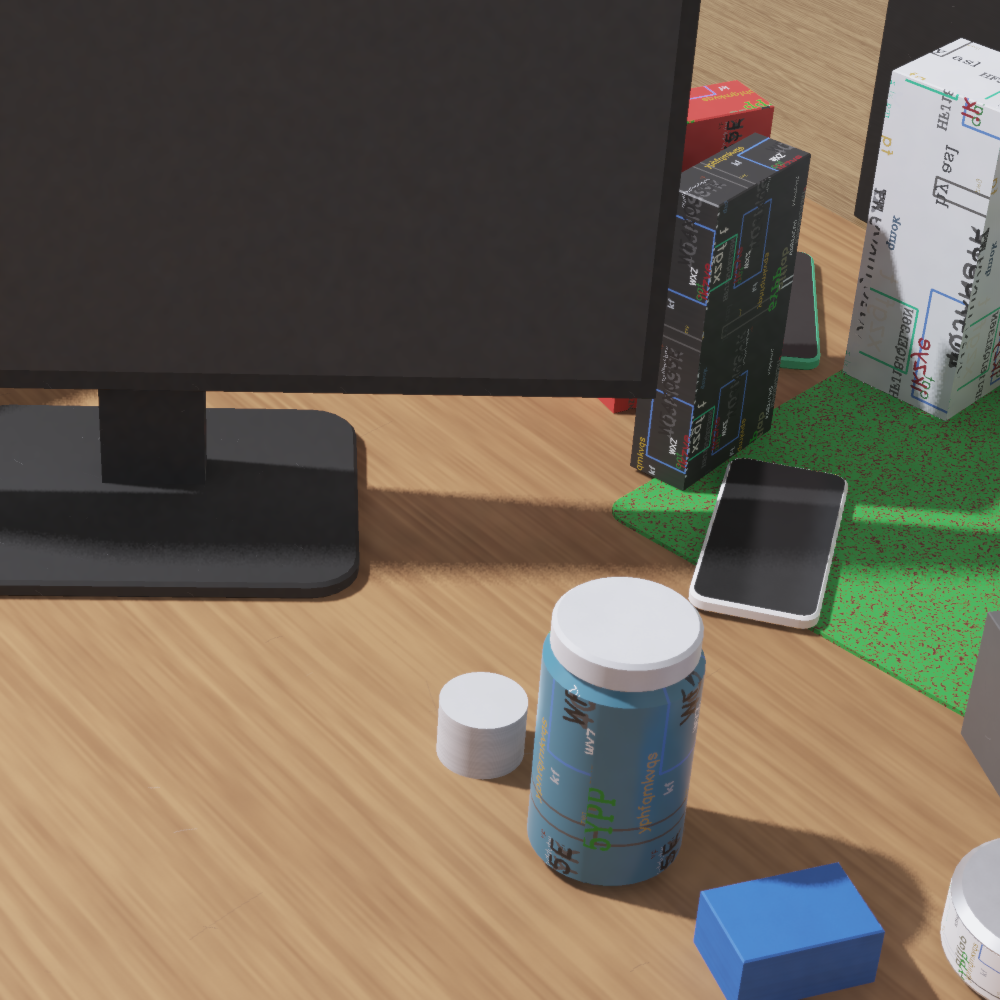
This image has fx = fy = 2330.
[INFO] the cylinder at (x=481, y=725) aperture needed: 4.0 centimetres
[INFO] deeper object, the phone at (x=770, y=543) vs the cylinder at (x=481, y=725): the phone
